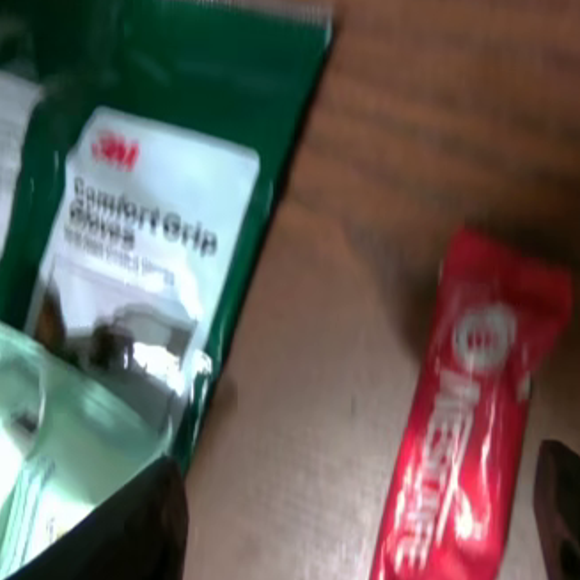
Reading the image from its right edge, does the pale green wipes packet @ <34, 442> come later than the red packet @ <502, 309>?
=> yes
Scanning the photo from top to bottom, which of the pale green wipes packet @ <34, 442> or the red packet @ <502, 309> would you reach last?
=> the pale green wipes packet
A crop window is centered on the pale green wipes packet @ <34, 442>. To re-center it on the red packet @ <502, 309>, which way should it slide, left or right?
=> right
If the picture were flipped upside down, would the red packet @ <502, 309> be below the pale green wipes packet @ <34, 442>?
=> yes
